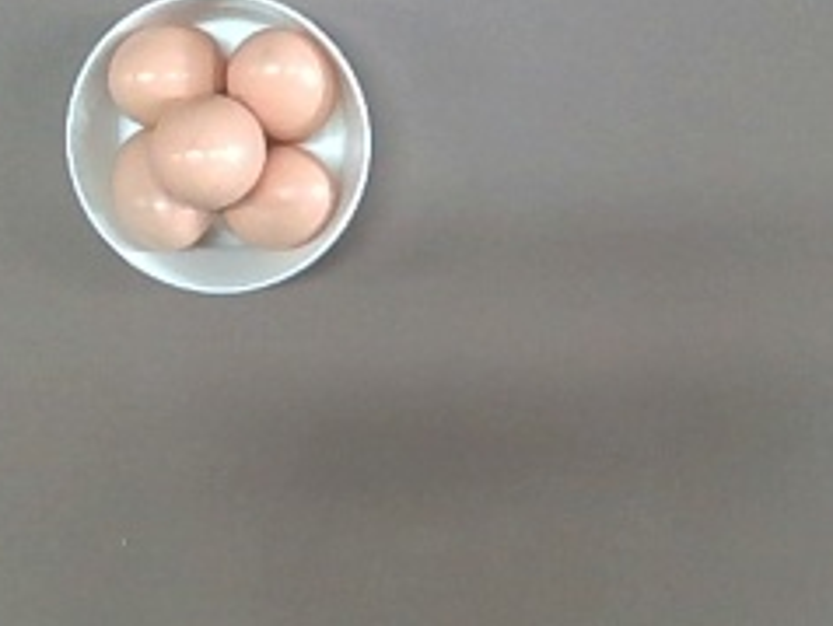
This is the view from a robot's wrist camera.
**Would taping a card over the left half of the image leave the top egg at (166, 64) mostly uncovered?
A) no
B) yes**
A

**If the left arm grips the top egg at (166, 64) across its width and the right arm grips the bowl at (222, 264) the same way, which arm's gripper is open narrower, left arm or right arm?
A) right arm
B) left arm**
B

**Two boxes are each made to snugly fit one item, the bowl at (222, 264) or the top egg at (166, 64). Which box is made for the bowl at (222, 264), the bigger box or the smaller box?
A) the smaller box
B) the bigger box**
B

